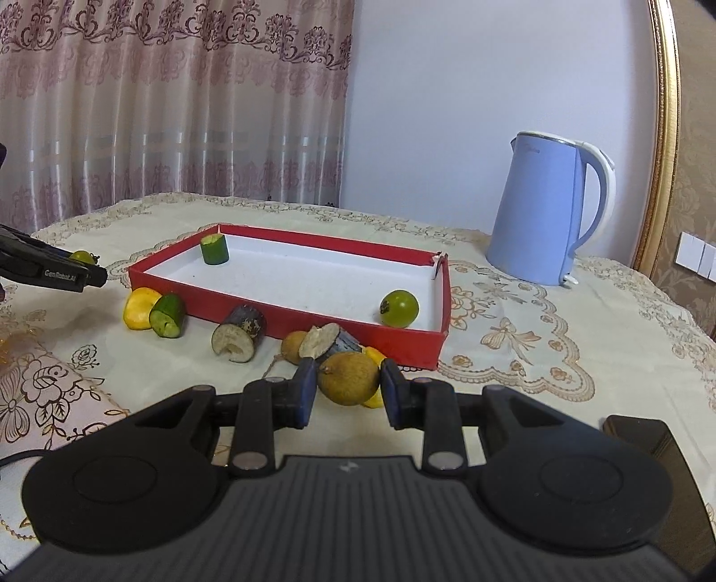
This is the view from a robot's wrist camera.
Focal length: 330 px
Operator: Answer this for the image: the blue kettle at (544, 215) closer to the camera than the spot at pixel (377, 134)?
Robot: Yes.
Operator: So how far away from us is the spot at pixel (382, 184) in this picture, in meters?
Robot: About 1.359m from the camera.
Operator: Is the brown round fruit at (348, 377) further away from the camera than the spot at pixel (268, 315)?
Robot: No.
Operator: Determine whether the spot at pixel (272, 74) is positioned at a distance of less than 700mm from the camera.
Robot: No.
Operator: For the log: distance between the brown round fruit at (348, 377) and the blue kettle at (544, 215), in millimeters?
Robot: Roughly 446mm in a straight line.
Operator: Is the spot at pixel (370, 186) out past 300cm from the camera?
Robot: No.
